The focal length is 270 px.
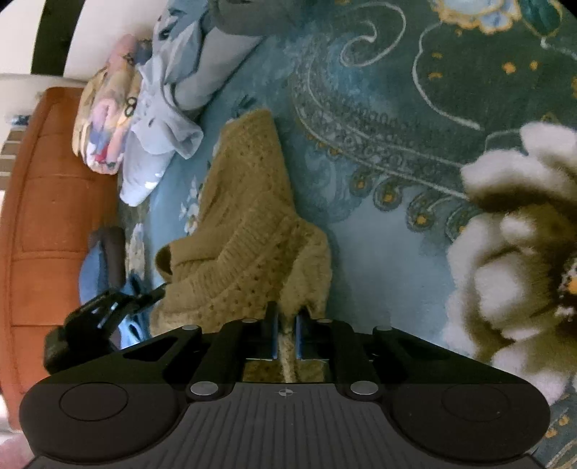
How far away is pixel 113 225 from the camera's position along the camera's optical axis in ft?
3.259

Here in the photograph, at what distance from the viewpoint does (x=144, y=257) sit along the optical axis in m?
0.634

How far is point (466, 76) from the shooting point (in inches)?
4.63

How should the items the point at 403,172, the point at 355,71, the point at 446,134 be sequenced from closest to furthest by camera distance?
the point at 446,134
the point at 403,172
the point at 355,71

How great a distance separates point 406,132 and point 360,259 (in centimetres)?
9.4

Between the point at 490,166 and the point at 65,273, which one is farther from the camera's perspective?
the point at 65,273

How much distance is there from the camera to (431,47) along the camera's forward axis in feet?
0.436

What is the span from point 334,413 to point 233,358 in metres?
0.034

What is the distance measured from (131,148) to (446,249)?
0.701m

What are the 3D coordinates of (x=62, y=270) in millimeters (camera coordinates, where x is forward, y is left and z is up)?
(786, 872, -90)

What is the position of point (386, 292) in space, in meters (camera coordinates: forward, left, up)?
(0.164, -0.065, -0.029)

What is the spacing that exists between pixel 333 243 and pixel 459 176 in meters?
0.103

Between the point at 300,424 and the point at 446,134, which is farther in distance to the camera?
the point at 446,134

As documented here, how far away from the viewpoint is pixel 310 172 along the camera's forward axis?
22.1 centimetres

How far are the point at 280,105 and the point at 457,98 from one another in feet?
0.588

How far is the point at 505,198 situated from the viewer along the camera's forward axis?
0.353ft

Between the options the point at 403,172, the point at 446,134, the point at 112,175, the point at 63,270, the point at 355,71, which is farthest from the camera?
the point at 112,175

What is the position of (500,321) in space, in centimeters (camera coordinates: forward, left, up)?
(10.6, -11.4, -3.9)

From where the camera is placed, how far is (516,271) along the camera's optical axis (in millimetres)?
102

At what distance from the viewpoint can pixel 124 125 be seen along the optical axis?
0.827m

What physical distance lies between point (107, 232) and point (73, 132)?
71.5cm

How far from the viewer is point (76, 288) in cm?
80.4

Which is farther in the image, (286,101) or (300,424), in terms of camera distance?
(286,101)
